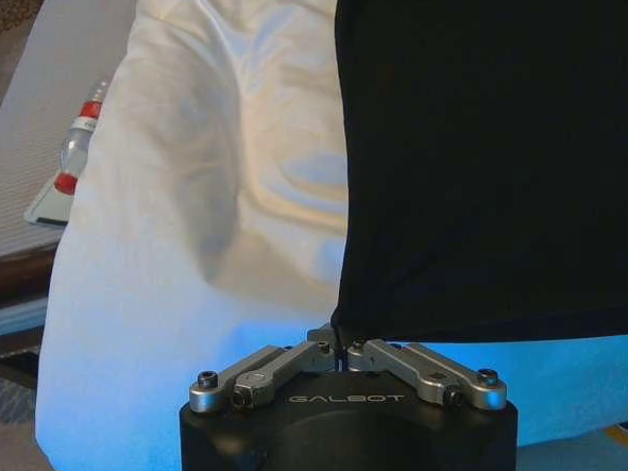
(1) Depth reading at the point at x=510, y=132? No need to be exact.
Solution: 29cm from the camera.
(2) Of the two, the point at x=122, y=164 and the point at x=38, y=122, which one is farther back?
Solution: The point at x=38, y=122, I'd say.
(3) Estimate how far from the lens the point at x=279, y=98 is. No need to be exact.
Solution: 40cm, roughly.
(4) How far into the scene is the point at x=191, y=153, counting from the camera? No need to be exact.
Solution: Depth: 37cm.
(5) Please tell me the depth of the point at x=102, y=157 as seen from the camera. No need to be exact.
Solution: 37cm or so.
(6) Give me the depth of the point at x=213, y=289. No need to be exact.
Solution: Maybe 29cm.
